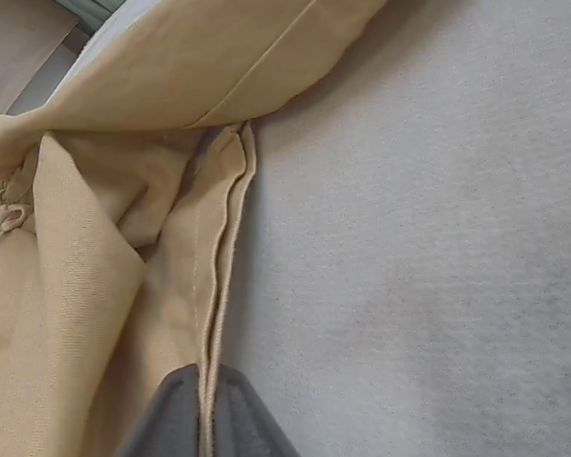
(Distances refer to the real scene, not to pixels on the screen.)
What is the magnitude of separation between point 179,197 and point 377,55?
89 millimetres

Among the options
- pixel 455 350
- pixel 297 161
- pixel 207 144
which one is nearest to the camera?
pixel 455 350

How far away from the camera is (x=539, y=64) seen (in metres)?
0.079

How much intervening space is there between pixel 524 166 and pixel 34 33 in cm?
132.4

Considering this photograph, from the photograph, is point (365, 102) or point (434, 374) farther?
point (365, 102)

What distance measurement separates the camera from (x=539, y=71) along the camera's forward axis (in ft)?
0.257

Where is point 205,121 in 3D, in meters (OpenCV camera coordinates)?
(-0.029, -0.040, 0.136)

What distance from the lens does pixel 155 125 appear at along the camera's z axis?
135mm

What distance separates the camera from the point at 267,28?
4.49 inches

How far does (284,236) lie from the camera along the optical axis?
0.369 ft

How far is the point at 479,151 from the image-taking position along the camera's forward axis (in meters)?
0.082

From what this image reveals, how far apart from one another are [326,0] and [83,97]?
0.313 ft

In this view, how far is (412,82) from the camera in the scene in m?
0.104

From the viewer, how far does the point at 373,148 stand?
0.344 ft

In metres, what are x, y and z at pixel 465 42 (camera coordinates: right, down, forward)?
(0.052, -0.049, 0.096)

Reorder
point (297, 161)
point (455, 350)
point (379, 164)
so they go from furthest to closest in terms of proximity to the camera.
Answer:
point (297, 161) > point (379, 164) > point (455, 350)

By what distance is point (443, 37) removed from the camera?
102 millimetres

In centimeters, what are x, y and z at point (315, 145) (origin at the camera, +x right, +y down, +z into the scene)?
(1.0, -2.6, 12.1)

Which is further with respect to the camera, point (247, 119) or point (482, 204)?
point (247, 119)

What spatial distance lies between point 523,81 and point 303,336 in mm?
79

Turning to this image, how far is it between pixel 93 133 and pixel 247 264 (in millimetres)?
83

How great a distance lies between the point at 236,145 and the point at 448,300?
9.1 cm
